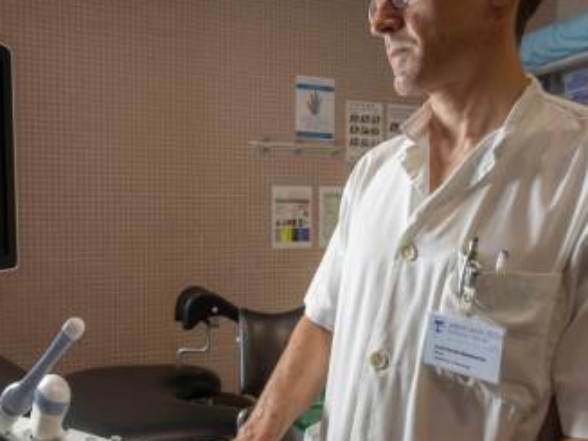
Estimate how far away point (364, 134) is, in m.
2.668
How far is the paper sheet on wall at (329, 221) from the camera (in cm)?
260.9
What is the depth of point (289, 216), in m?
2.549
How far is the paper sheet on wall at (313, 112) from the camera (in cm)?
258.4
